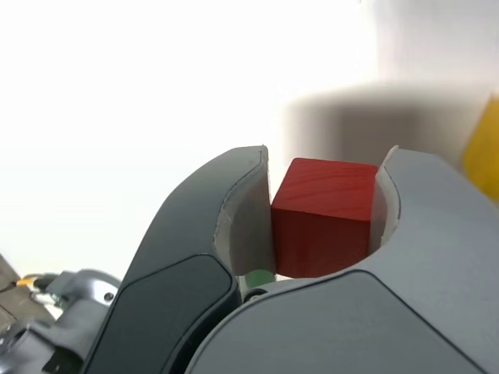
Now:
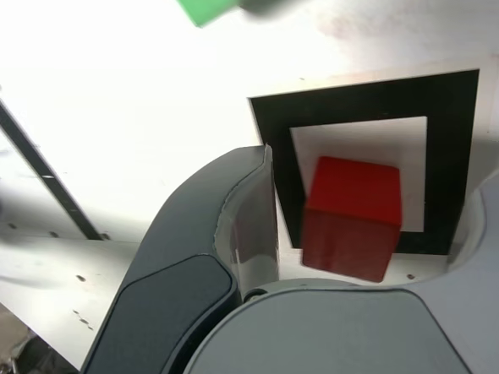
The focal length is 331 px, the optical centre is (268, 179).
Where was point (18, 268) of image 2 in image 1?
hidden
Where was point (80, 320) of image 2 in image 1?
out of view
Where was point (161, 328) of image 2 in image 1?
on the gripper
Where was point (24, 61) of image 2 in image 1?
hidden
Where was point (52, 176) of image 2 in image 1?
hidden
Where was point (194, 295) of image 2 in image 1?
on the gripper
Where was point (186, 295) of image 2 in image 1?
on the gripper
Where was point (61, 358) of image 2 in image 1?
out of view
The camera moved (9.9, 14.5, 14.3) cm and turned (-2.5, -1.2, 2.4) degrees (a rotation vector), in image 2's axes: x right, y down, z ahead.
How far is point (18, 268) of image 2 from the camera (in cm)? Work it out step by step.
In image 1: hidden, so can't triangulate
Depth ≈ 37.6 cm
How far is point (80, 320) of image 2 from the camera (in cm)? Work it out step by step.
In image 1: out of view, so can't triangulate
Depth ≈ 42.0 cm
